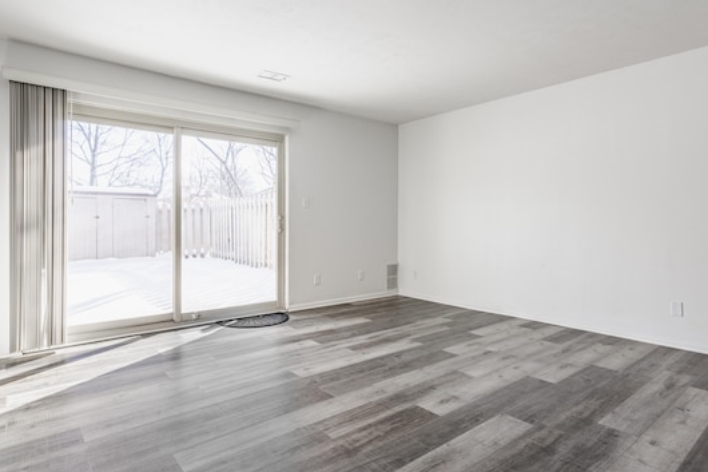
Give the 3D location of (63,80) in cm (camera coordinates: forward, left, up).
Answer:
(331, 237, 126)

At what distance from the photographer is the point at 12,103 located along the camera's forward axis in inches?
125

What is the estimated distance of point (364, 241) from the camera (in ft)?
18.5

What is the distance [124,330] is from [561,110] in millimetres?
4796

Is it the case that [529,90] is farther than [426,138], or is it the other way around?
[426,138]

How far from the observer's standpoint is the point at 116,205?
387cm

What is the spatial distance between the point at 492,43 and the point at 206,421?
3306 mm

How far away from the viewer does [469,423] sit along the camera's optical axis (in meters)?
2.25

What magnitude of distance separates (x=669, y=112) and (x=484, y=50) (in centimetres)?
170

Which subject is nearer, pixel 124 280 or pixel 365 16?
pixel 365 16

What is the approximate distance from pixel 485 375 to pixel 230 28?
3058 millimetres

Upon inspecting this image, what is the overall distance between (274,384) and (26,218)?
2418mm

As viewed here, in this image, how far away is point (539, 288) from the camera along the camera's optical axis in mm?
4515

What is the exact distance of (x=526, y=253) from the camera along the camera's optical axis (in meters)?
4.61

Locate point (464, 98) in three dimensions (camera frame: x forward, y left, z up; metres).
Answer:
(4.74, -1.26, 1.57)

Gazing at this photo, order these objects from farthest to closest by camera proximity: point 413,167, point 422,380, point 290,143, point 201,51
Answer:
point 413,167 → point 290,143 → point 201,51 → point 422,380

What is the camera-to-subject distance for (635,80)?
3753 mm

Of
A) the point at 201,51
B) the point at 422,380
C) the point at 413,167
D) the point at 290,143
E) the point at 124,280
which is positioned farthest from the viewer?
the point at 413,167

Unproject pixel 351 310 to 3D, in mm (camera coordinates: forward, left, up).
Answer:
(4962, 26, -881)

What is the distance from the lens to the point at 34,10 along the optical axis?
106 inches

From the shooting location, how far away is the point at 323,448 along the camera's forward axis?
199 cm

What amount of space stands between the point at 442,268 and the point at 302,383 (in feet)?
10.2
